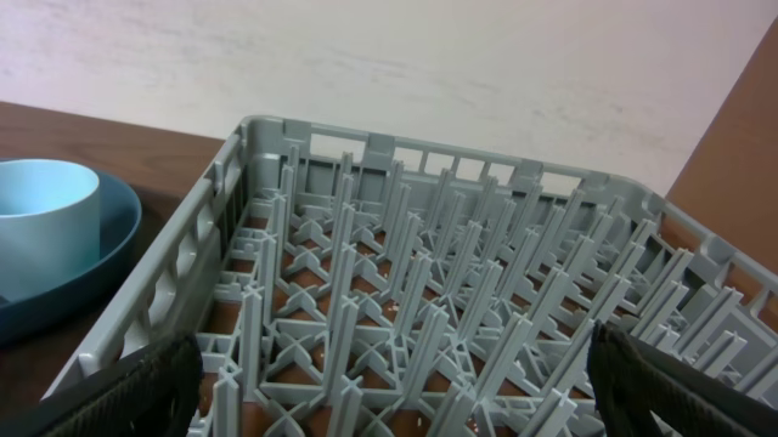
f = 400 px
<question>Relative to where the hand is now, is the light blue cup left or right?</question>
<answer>left</answer>
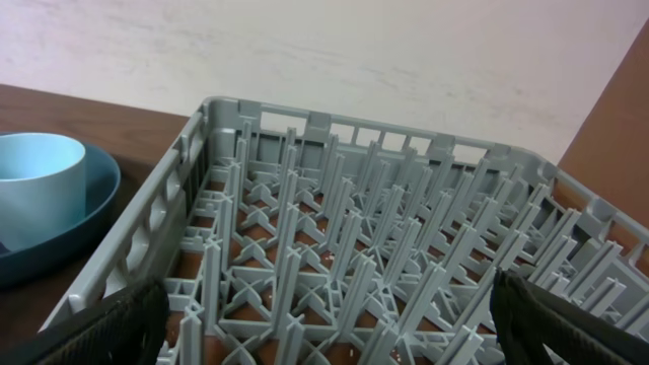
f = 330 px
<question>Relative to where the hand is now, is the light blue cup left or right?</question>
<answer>left</answer>
